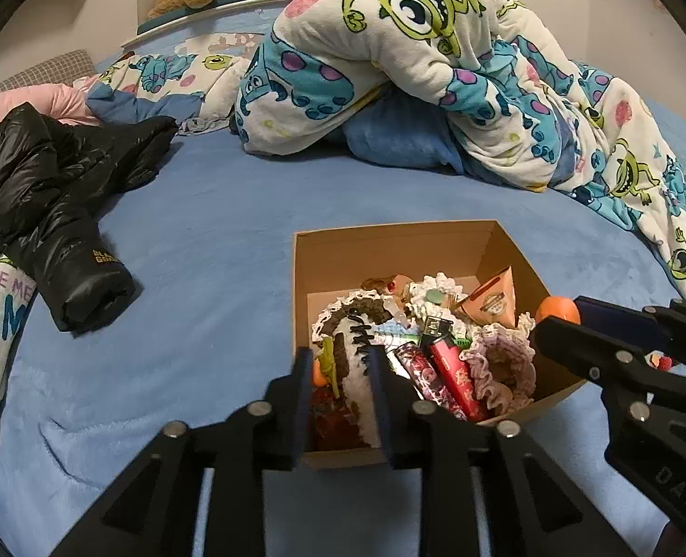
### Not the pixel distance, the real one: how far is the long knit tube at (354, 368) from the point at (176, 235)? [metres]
0.347

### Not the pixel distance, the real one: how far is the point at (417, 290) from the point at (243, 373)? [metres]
0.168

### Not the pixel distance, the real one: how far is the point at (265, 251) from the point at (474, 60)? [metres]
0.463

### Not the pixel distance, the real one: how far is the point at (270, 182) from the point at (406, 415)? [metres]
0.469

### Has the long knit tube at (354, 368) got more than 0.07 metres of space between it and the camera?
Yes.

